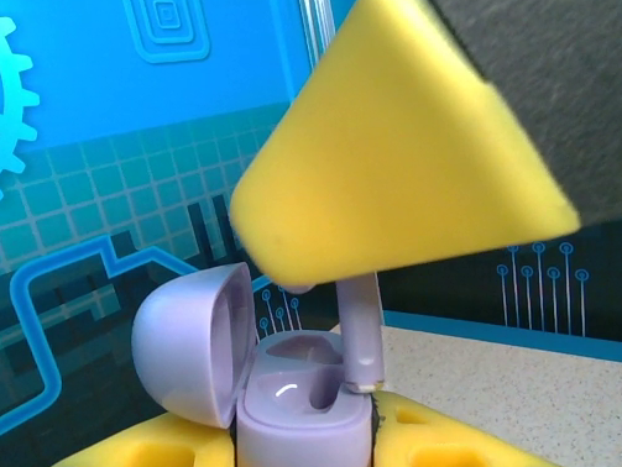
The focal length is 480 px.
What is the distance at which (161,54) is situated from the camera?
604 mm

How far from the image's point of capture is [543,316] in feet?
2.399

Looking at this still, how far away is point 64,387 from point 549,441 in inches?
20.69

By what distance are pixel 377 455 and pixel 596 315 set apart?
29.06 inches

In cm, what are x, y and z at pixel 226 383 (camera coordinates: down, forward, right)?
(2.2, 6.8, -1.2)

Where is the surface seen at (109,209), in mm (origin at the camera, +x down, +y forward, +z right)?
(-28, 552, -234)

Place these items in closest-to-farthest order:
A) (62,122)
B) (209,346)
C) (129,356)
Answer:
(209,346)
(62,122)
(129,356)

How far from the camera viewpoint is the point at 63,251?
513 millimetres

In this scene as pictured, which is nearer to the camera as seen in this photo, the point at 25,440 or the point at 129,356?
the point at 25,440

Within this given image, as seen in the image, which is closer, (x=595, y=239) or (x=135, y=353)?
(x=135, y=353)

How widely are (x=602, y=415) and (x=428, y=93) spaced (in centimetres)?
61.4

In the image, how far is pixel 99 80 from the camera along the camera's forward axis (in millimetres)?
543

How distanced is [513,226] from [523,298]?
762 mm

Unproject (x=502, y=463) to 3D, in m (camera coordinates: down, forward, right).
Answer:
(0.031, 0.063, 0.025)

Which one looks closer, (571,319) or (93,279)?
(93,279)

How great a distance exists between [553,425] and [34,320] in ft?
1.879

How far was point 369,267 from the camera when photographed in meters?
0.060

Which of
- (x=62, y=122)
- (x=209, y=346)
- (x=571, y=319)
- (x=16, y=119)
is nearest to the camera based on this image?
(x=209, y=346)

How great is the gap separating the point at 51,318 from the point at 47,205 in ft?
0.394

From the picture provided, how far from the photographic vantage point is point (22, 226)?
483 mm

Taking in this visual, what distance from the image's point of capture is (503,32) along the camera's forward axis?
49mm

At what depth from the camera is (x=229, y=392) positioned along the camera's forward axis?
69 mm

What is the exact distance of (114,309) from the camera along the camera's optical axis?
55.7 cm
